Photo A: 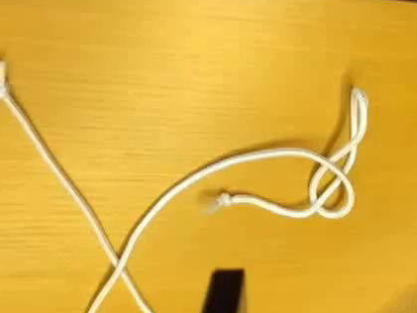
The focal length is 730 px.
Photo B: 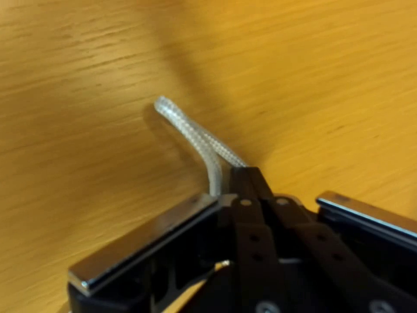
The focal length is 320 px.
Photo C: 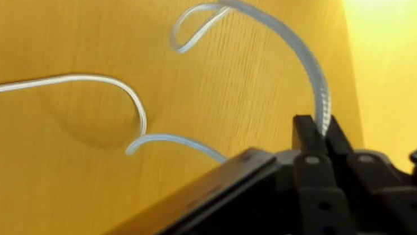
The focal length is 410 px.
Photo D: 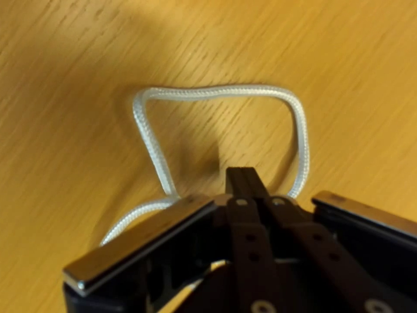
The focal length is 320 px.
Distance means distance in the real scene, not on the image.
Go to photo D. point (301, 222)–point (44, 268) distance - 0.145m
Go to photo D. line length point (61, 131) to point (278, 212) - 0.115m
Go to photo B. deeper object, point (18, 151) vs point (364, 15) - Point (364, 15)
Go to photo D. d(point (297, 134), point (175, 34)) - 0.093m
